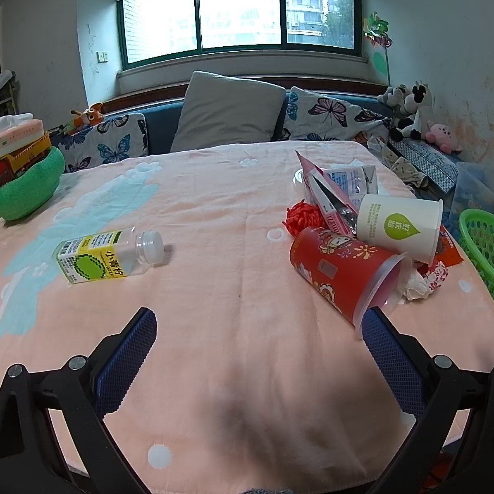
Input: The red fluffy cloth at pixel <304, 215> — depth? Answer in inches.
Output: approximately 11.8 in
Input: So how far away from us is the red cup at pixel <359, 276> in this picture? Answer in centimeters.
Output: approximately 19.9 cm
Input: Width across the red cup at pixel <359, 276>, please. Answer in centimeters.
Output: approximately 6.5 cm
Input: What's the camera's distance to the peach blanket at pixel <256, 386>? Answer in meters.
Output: approximately 0.192 m
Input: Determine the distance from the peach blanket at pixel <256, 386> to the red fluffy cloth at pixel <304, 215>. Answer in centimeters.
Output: approximately 19.7 cm
